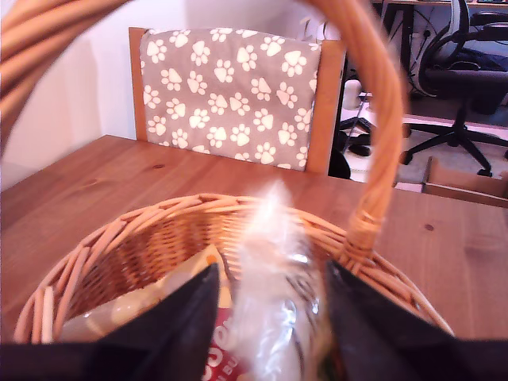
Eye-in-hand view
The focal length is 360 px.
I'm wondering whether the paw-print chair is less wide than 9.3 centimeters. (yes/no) no
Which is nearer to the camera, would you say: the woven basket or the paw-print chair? the woven basket
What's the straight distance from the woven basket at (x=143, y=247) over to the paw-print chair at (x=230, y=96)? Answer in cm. 33.4 centimeters
